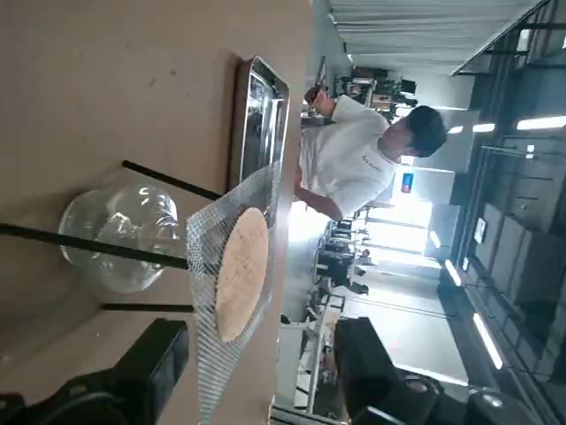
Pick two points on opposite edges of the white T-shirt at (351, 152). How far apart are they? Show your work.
Actual span ≈ 46.3 cm
Edges: (310, 190), (386, 121)
Span in pixels = sqrt((386 - 310)^2 + (190 - 121)^2) = 103 px
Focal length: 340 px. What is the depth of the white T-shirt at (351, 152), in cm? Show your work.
Distance from the camera = focal length * actual span / span in pixels = 340 * 46.3 / 103 = 152.8 cm
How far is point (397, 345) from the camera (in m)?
5.268
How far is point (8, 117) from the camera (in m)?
0.184
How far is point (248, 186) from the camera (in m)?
0.202
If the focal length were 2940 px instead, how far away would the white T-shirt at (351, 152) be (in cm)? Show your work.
Distance from the camera = focal length * actual span / span in pixels = 2940 * 46.3 / 103 = 1321.6 cm
